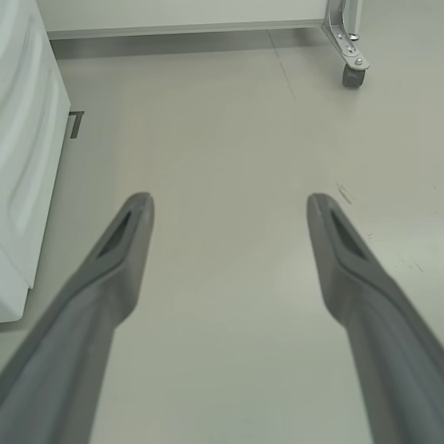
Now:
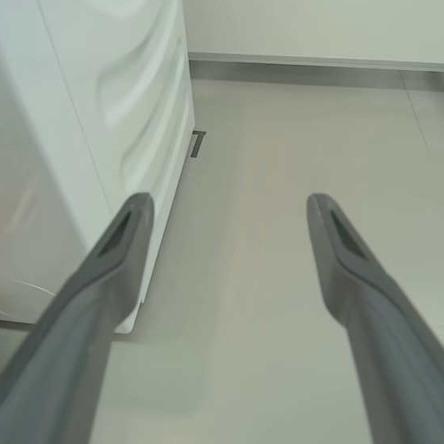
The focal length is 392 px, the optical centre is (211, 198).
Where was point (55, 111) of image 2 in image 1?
out of view
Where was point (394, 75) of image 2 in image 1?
[262, 36]
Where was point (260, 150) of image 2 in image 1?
[141, 122]
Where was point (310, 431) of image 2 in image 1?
[210, 371]
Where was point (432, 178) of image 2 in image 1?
[301, 126]
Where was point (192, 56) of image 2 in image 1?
[53, 35]
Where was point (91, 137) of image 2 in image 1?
out of view
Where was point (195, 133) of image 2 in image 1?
[72, 114]
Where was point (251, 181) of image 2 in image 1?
[135, 153]
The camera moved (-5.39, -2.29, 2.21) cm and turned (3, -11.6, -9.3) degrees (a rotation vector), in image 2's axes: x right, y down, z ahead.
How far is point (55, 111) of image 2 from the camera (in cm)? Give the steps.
Match in image 1: out of view, so can't triangulate
Depth ≈ 28.6 cm
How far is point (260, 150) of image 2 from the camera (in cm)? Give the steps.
Match in image 1: (141, 122)
Lens distortion: small
With the camera's turn undone = (141, 122) rotated by (-3, 11.6, 9.3) degrees = (232, 140)
Parallax in x = 232 - 260 = -28 px
Pixels from centre = 232 - 211 = 21 px
Depth = (focal length × move right - pixels from centre × move ahead) / parallax = (392 × (-5.39) - 21 × 2.21) / (-28) = (-2112.88 - 46.41) / (-28) = -2159.29 / (-28) = 77.1 cm
